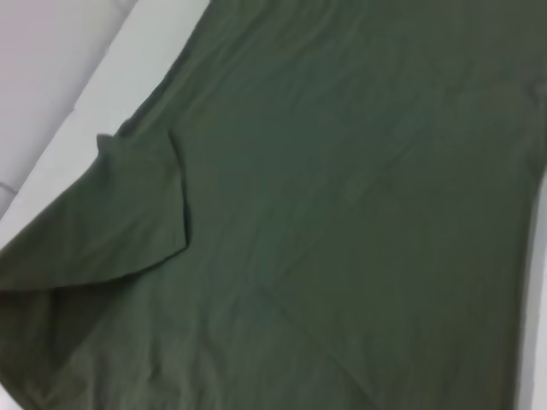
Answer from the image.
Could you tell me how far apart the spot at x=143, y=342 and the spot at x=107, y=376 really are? That's roughly 4.3 centimetres.
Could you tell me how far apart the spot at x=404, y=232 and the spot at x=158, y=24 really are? That's roughly 66.7 centimetres.
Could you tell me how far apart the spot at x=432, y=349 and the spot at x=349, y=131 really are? That's roughly 18.9 centimetres.
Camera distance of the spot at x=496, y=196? Looks like 29.2 centimetres.
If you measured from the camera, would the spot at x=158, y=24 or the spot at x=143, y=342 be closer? Going with the spot at x=143, y=342.
